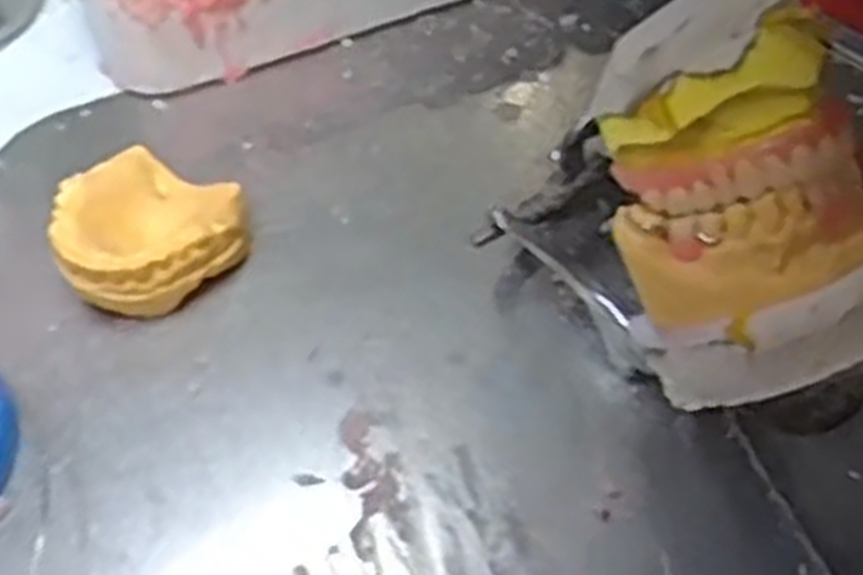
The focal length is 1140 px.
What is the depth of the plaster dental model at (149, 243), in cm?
37.4
